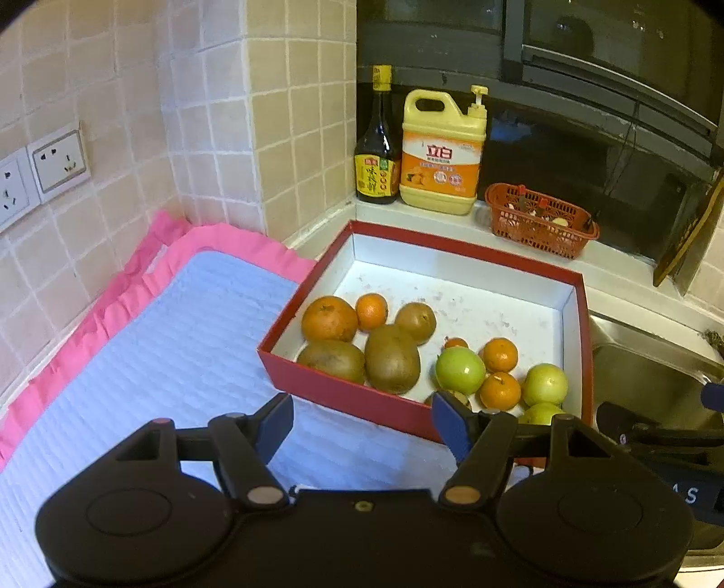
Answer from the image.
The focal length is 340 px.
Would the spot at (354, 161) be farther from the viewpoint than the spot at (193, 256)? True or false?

True.

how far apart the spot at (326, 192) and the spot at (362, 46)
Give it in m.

0.298

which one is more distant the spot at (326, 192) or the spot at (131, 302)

spot at (326, 192)

